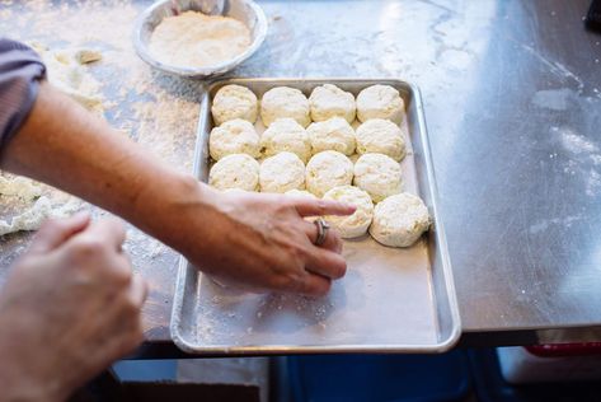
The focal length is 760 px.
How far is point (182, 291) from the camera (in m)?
0.908
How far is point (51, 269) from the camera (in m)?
0.686
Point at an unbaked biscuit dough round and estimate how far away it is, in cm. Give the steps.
Pixel: (399, 220)
Opposite edges: (372, 235), (425, 206)
Span in pixels = sqrt((425 - 372)^2 + (235 - 206)^2) = 60 px
Physical span ≈ 7.5 cm
Distance from the camera = focal length * physical span / span in pixels = 760 * 7.5 / 60 = 95.0 cm
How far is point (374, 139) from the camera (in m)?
1.054
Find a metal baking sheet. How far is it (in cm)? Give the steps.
Pixel: (352, 300)
Opposite edges: (174, 341), (441, 224)
Span in pixels = sqrt((441 - 174)^2 + (341 - 224)^2) = 292 px
Physical span ≈ 35.1 cm
Distance from the camera = focal length * physical span / span in pixels = 760 * 35.1 / 292 = 91.4 cm
